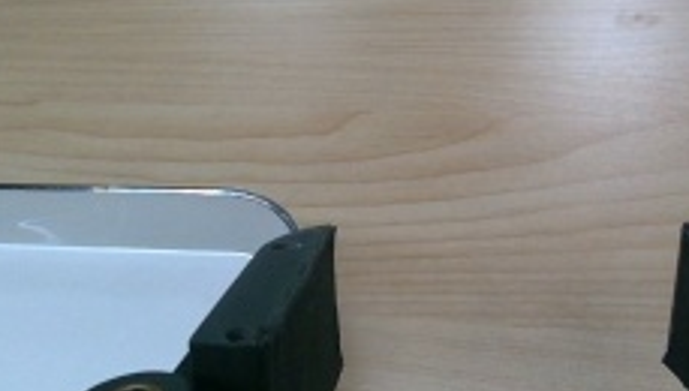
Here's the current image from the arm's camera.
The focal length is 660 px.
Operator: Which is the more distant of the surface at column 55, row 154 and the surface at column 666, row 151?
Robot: The surface at column 55, row 154
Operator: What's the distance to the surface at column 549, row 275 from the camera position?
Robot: 179 millimetres
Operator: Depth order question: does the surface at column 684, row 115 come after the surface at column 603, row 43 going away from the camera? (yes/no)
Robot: No
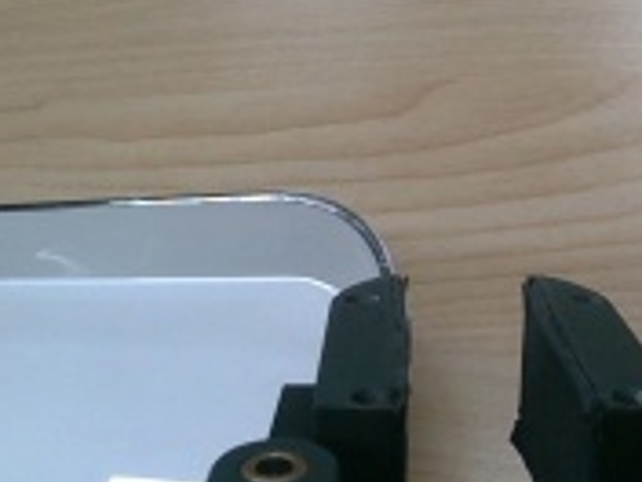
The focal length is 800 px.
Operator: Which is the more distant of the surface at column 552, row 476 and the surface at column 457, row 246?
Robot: The surface at column 457, row 246
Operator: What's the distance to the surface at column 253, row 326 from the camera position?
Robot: 178 millimetres
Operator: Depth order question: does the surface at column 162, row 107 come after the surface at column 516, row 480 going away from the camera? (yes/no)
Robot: Yes
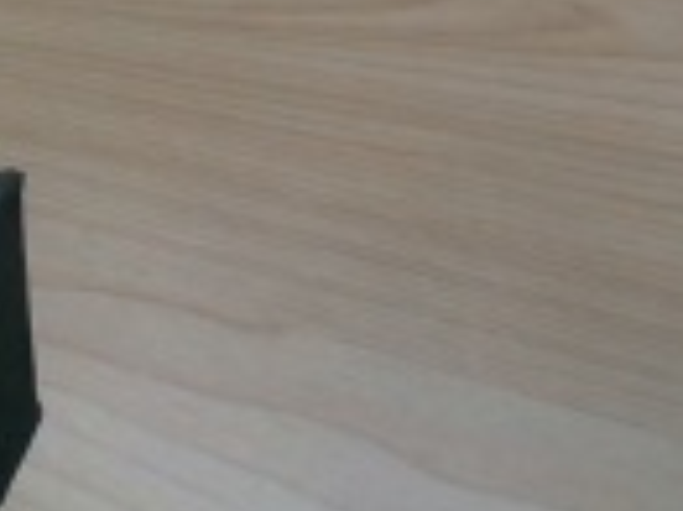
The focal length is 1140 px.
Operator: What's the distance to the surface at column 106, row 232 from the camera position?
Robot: 241 millimetres
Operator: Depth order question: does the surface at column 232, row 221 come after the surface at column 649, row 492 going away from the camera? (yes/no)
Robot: Yes
